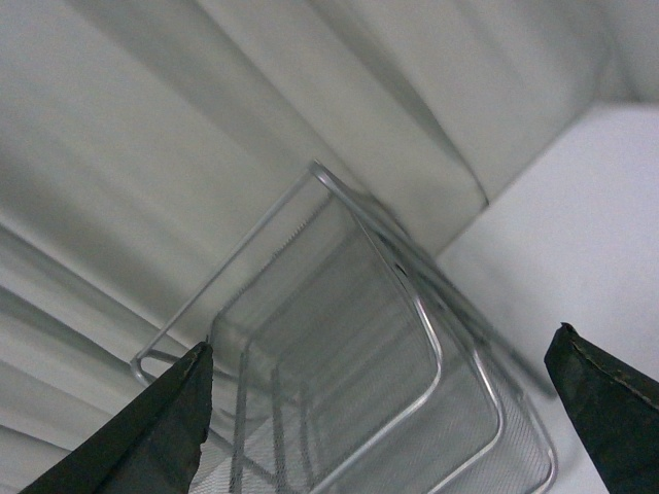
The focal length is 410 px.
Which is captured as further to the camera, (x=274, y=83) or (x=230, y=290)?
(x=230, y=290)

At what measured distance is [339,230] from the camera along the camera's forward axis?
1.785 feet

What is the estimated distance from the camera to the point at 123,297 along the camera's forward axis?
0.499 metres

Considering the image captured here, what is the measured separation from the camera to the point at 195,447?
0.087 metres

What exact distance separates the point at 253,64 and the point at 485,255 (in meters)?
0.355

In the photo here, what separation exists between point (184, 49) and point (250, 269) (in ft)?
0.879

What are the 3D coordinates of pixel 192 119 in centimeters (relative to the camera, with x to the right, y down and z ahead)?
(-15.3, -14.7, 45.4)

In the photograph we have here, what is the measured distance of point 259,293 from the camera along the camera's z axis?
56.7cm

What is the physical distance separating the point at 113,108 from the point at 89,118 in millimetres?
28

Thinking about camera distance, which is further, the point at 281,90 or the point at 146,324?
the point at 146,324

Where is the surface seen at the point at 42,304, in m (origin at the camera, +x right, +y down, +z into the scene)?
(-0.333, 0.060, 0.471)

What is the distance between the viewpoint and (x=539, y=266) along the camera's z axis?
0.451 metres

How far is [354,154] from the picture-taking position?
0.491 metres

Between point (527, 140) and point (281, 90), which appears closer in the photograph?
point (281, 90)

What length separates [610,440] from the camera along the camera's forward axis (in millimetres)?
80

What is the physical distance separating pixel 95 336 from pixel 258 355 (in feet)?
0.699

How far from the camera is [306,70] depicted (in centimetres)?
42.9
